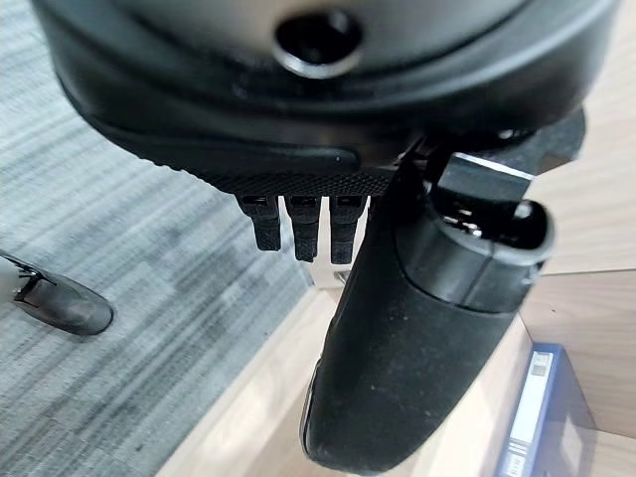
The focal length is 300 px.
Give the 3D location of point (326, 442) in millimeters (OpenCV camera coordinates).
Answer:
(-1, 43, 68)

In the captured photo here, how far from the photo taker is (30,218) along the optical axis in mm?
449

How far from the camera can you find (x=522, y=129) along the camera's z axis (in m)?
0.05

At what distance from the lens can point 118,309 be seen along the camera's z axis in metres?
0.50

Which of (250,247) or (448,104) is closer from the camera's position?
(448,104)

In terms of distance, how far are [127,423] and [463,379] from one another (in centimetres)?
61.7

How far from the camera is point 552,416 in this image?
14.22 inches

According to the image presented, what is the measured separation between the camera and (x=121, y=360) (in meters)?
0.49

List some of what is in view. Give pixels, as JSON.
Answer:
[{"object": "folder", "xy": [541, 417]}]

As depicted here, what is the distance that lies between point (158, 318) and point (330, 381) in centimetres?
56.3

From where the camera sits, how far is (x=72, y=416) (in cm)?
45.2

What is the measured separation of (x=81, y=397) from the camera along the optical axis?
461 millimetres

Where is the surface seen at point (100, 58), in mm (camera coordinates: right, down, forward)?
(-33, -27, 43)

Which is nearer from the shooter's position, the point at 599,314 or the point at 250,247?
the point at 599,314

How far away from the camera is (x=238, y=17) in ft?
0.13

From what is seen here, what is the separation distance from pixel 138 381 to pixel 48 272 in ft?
0.71

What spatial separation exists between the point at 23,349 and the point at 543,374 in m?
0.72
